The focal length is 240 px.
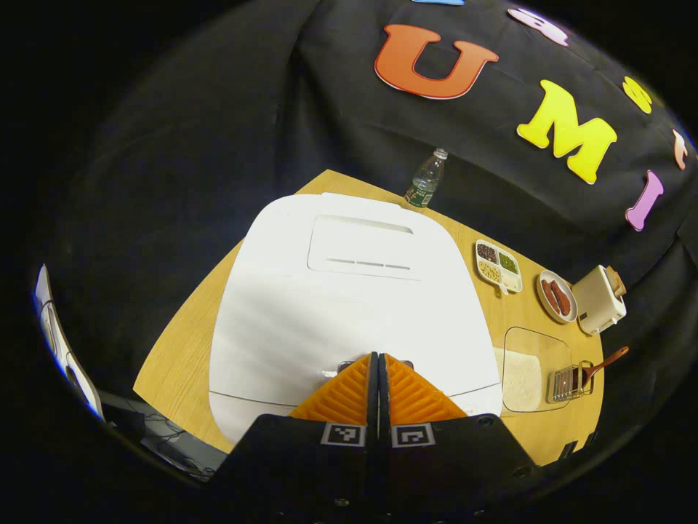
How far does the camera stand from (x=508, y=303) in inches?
15.78

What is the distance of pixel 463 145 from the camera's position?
1.572ft

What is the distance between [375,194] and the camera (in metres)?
0.573

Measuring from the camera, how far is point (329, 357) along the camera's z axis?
5.50 inches

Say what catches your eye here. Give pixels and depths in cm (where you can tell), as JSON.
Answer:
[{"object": "white rice cooker", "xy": [350, 306], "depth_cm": 16.6}, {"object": "wooden table", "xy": [175, 356]}]

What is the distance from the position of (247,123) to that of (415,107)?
0.449 m

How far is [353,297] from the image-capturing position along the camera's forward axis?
171 millimetres

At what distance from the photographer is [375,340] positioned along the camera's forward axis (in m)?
0.151

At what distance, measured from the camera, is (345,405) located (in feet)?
0.290

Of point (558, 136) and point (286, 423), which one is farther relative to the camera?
point (558, 136)

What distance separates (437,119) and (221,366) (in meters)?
0.659

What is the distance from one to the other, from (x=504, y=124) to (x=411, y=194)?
360mm

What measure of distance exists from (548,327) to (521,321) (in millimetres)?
105

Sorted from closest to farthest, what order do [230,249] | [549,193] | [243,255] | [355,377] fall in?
[355,377] → [243,255] → [549,193] → [230,249]

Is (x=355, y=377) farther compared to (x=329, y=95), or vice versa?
(x=329, y=95)

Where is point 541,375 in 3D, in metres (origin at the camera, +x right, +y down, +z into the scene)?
(0.354, 0.252, 0.275)

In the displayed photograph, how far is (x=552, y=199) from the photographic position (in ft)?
1.538

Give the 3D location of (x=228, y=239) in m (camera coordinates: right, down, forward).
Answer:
(-0.421, -0.085, 0.726)
